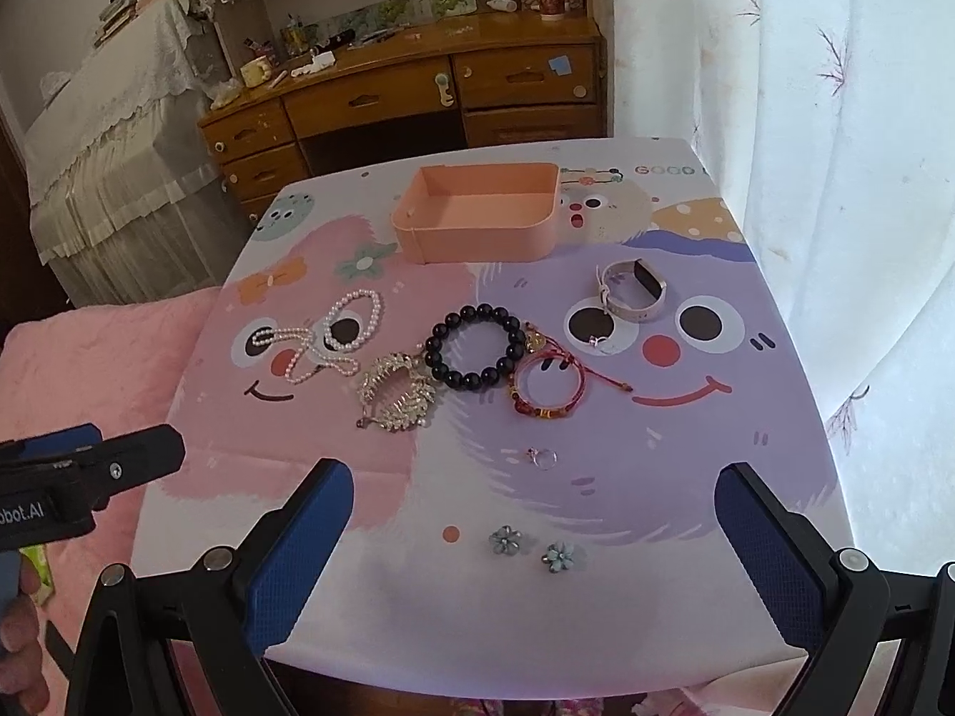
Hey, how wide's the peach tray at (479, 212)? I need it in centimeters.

About 19.3 cm.

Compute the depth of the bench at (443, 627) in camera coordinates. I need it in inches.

That's 10.1 in.

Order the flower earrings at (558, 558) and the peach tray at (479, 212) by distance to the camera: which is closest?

It's the flower earrings.

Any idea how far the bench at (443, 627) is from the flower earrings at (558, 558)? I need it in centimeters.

Roughly 9.6 cm in a straight line.

